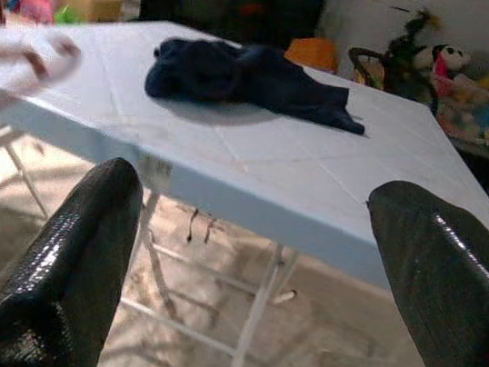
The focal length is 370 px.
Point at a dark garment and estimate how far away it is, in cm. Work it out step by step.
Pixel: (245, 76)
Edge pixels: (254, 106), (265, 46)
Size in the image = sqrt((265 - 254)^2 + (106 - 46)^2) = 61 px
Actual size ≈ 8.2 cm
Distance = focal length * actual size / size in the image = 370 * 8.2 / 61 = 49.7 cm
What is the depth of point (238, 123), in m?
0.44
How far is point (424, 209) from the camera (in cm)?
7.9
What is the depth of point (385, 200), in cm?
9.4
